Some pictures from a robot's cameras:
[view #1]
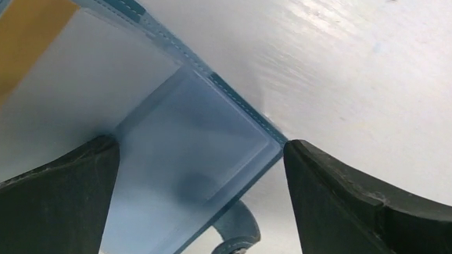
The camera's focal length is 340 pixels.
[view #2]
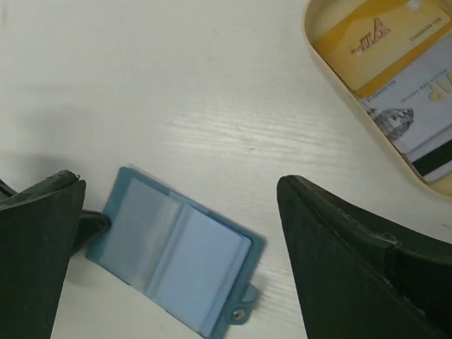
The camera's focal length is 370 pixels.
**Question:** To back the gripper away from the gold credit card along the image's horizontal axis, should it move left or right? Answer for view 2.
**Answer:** left

